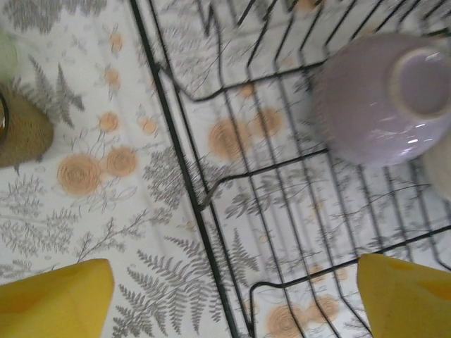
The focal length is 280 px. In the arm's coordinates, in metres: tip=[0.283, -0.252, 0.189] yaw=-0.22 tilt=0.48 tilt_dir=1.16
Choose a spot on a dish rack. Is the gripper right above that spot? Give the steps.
Dish rack: pixel (262, 15)
Where the gripper would land: (214, 208)
Error right in the picture ≈ 0.050 m
Error up in the picture ≈ 0.192 m
Picture right, in the arm's axes = (cos(yaw), sin(yaw)) = (cos(-0.22), sin(-0.22)) = (0.976, -0.218)
Picture up, in the arm's axes = (-sin(yaw), cos(yaw)) = (0.218, 0.976)
Move = error right × picture right + error up × picture up = 0.050 × (0.976, -0.218) + 0.192 × (0.218, 0.976) = (0.091, 0.176) m
Goal = tip + move = (0.283, -0.252) + (0.091, 0.176) = (0.374, -0.076) m
Length of the move = √(0.091² + 0.176²) = 0.198 m
Lined up (within 0.02 m)? 0.198 ≥ 0.02, so no
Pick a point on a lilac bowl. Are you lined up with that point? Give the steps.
Lilac bowl: pixel (382, 89)
Where the gripper would land: (214, 208)
Error right in the picture ≈ 0.120 m
Error up in the picture ≈ 0.092 m
Picture right, in the arm's axes = (cos(yaw), sin(yaw)) = (cos(-0.22), sin(-0.22)) = (0.976, -0.218)
Picture up, in the arm's axes = (-sin(yaw), cos(yaw)) = (0.218, 0.976)
Move = error right × picture right + error up × picture up = 0.120 × (0.976, -0.218) + 0.092 × (0.218, 0.976) = (0.137, 0.064) m
Goal = tip + move = (0.283, -0.252) + (0.137, 0.064) = (0.420, -0.188) m
Length of the move = √(0.137² + 0.064²) = 0.151 m
Lined up (within 0.02 m)? 0.151 ≥ 0.02, so no
